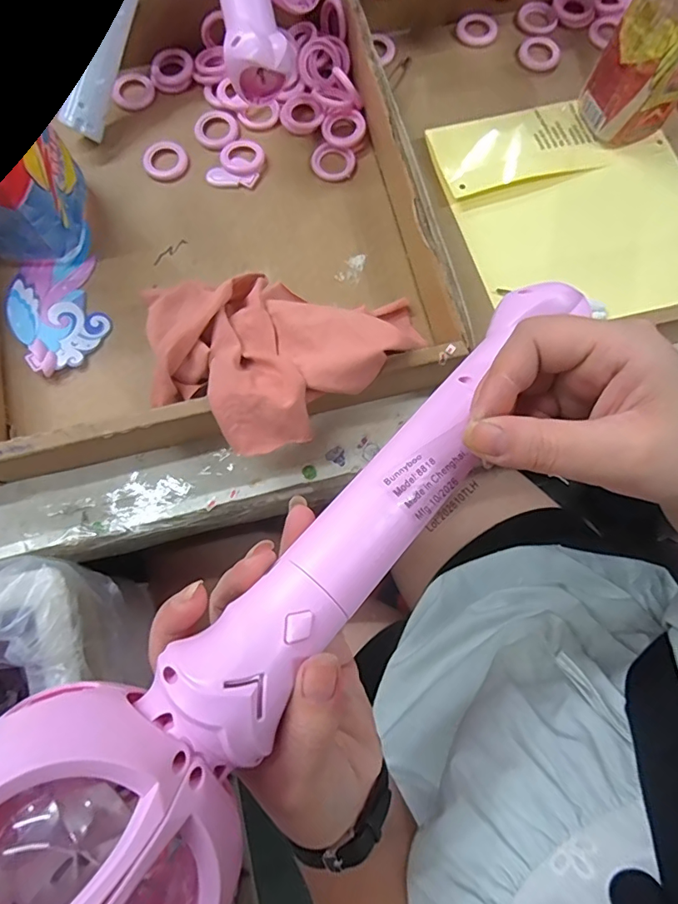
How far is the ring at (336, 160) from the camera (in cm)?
43.3
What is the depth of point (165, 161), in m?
0.427
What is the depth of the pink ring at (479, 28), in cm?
47.1
